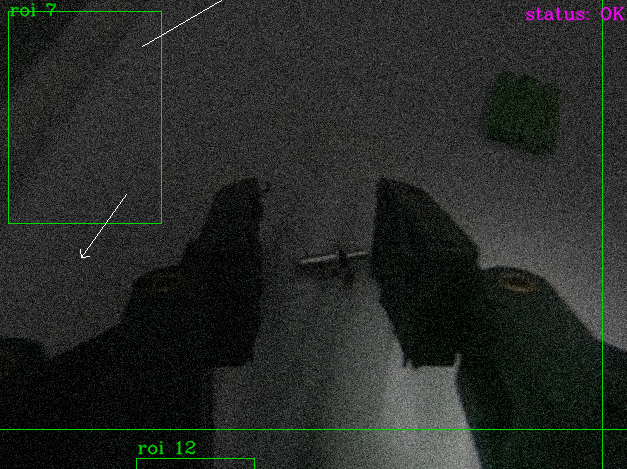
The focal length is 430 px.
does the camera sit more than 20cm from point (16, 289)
no

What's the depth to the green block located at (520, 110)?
Its depth is about 13.0cm.

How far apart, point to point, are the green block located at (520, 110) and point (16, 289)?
approx 14.8cm

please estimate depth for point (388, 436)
Its depth is about 9.3cm.

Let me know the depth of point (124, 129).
The camera is 12.5cm from point (124, 129).

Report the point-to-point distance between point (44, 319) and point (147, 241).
approx 3.1cm

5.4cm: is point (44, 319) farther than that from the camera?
yes

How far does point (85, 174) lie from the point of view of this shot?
It's about 11.7cm away.

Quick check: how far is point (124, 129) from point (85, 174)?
approx 1.8cm

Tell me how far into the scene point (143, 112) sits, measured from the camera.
That's 12.8cm.

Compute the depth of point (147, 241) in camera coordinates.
I'd estimate 11.0cm.

